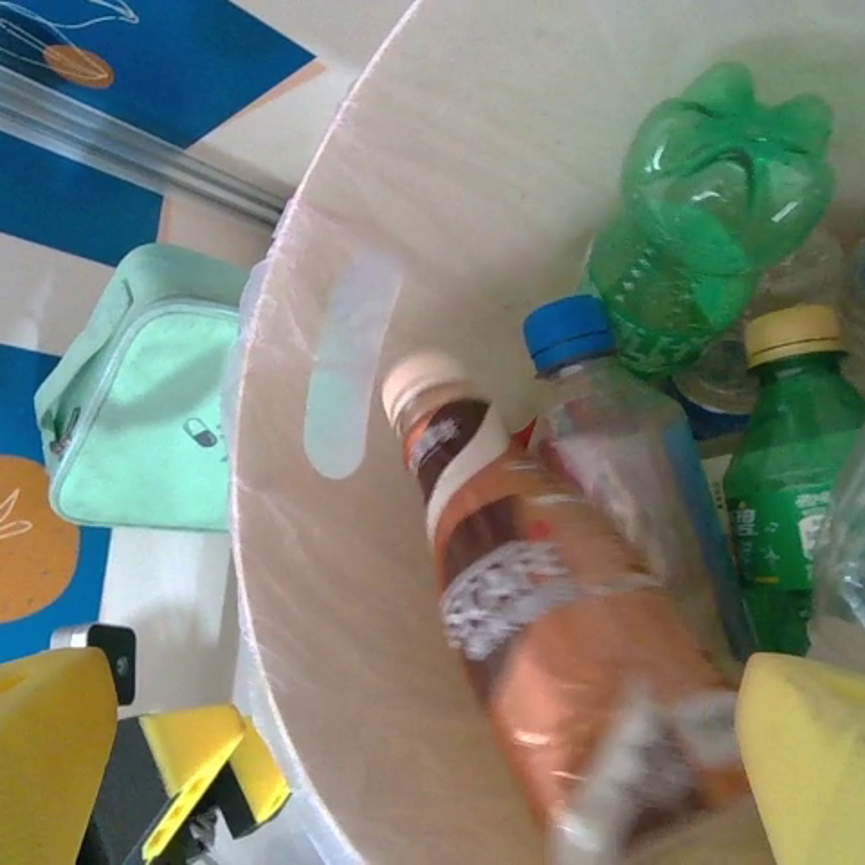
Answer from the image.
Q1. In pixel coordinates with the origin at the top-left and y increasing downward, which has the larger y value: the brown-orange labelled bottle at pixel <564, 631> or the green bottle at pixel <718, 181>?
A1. The brown-orange labelled bottle.

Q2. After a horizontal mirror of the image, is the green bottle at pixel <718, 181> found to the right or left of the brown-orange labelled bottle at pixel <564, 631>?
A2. Left.

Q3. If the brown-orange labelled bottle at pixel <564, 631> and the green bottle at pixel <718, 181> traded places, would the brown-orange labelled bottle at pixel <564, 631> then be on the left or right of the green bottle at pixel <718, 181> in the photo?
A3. Right.

